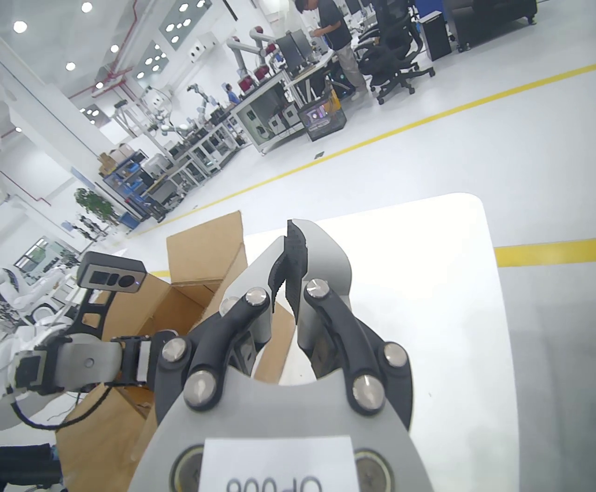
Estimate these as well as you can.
Roughly how far is the box seen at (206, 251) from point (138, 226) in the actual scene?
Around 560 cm.
Let me know the depth of the box seen at (206, 251).
Around 46 cm.
How far is point (312, 116) from me, looking through this camera?
I'd say 280 cm.
Estimate the camera's range to point (420, 230).
The camera is 44 cm from point (420, 230).
Would you say point (54, 199) lies more than 700 cm from where the camera is? True or false?
false
How far would I have to move to get from point (210, 325) to point (312, 116) in a straight line?
Somewhere around 315 cm.
Is point (210, 325) farther from the camera than point (451, 13), or is it the other way around?
The farther one is point (451, 13).
